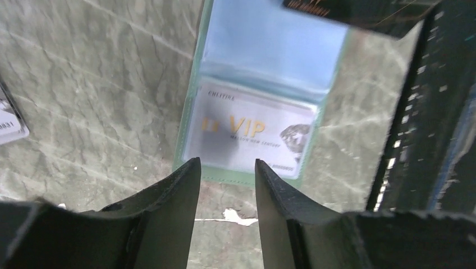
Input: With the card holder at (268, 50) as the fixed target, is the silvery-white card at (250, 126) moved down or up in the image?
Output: up
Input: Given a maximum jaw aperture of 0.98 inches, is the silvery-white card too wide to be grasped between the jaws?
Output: yes
